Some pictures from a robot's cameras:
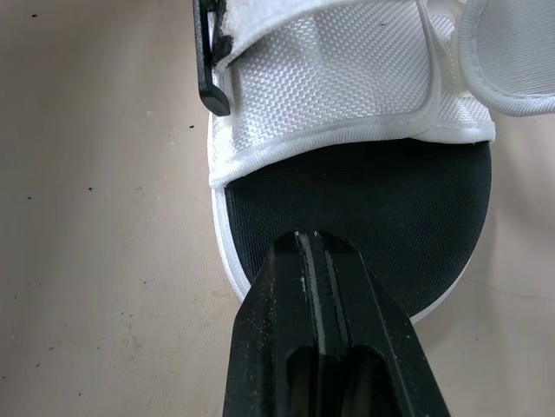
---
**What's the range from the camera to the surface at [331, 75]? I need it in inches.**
About 3.7 in

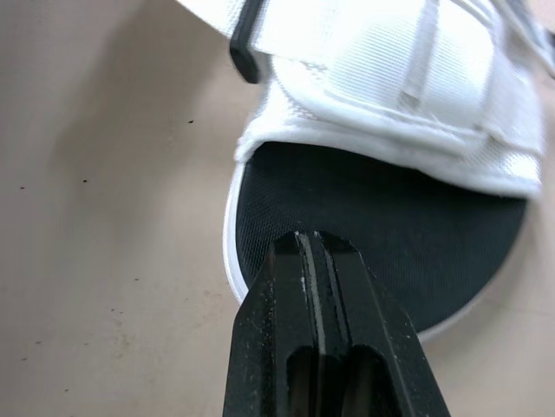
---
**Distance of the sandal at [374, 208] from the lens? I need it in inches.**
About 4.3 in

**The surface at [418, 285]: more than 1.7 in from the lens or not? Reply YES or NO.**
YES

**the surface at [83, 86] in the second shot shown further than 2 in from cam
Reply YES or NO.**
YES

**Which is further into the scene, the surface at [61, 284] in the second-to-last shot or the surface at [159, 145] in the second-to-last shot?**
The surface at [159, 145] in the second-to-last shot

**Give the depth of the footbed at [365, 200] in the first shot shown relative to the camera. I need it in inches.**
About 4.2 in

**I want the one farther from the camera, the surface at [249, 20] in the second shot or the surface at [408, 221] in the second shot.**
The surface at [408, 221] in the second shot

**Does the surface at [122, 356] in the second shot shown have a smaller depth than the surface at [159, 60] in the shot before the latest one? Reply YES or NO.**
YES

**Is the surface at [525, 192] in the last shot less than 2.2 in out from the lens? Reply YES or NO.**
NO

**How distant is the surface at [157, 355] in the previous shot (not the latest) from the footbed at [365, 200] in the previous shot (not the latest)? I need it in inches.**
About 3.2 in

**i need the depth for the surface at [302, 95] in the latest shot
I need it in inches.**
About 3.5 in

